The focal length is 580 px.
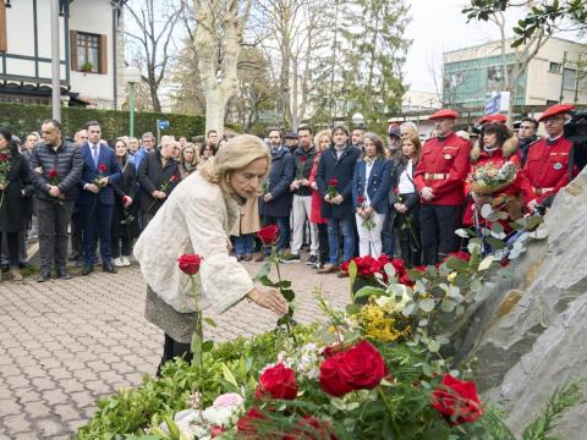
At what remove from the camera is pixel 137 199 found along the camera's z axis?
373 inches

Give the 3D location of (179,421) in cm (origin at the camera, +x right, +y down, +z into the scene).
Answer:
(-45, 79, 227)

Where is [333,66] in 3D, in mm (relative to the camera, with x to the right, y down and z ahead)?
(2551, -9932, 38059)

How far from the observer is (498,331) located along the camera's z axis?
2.43m

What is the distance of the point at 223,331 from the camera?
5682 mm

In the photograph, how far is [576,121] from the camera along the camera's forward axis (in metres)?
6.02

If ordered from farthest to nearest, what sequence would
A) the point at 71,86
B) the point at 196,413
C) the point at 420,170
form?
the point at 71,86 > the point at 420,170 > the point at 196,413

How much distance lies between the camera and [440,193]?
701cm

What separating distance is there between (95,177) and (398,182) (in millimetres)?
4395

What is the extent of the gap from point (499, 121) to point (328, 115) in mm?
31973

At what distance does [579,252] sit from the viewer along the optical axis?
2.43m

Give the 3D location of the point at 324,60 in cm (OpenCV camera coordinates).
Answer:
(195, -1008, 3711)

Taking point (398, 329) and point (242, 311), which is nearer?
point (398, 329)

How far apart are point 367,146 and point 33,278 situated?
510cm

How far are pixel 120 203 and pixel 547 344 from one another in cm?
809

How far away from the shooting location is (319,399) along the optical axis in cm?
175

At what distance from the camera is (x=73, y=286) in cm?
774

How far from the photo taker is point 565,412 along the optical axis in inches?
71.1

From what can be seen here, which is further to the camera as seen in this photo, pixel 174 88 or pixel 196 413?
pixel 174 88

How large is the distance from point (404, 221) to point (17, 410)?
5619 mm

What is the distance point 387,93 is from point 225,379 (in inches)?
1478

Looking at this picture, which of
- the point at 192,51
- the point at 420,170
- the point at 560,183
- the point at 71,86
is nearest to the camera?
the point at 560,183
